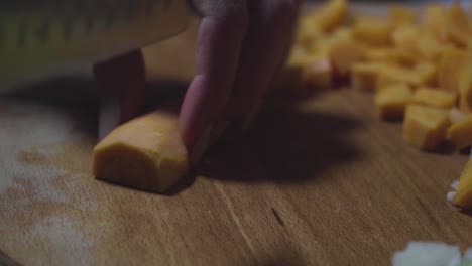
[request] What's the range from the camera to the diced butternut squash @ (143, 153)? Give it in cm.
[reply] 34.3cm.
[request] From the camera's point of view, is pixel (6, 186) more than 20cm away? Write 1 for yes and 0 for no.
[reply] 1
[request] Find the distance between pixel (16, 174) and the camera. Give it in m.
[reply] 0.353m.
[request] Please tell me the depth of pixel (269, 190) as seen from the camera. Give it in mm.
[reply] 354mm.
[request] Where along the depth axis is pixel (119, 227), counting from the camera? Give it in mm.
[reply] 330mm.
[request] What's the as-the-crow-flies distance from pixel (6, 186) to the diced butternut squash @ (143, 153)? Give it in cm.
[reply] 4.9cm.
